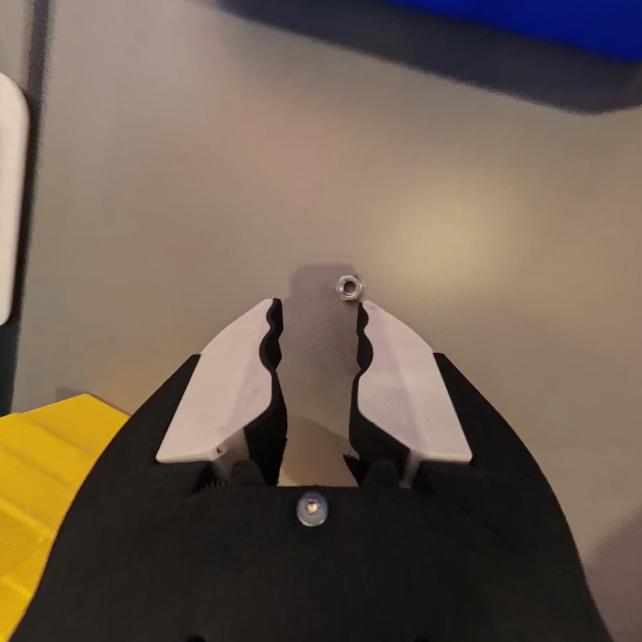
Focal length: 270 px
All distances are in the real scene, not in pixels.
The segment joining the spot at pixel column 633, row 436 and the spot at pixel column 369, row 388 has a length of 20.7 cm.
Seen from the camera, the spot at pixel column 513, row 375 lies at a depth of 17.7 cm.
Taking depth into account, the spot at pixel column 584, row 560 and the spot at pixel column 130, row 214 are 42.1 cm apart.
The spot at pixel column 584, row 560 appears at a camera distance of 18.7 cm.
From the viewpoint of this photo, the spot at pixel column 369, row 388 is 7.9 cm away.
